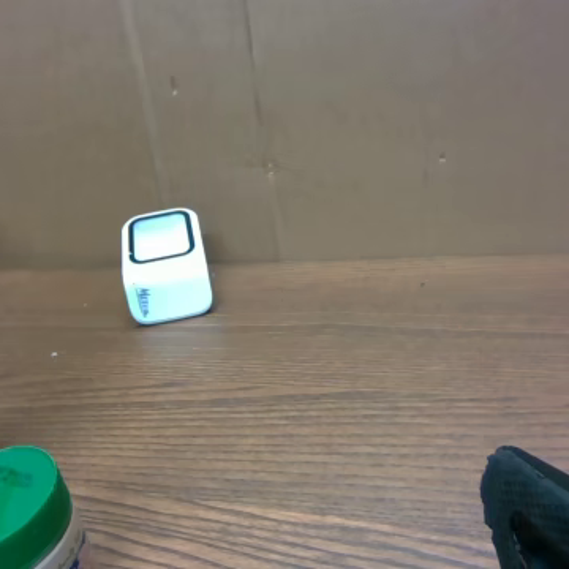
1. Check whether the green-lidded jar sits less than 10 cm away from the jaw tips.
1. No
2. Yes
1
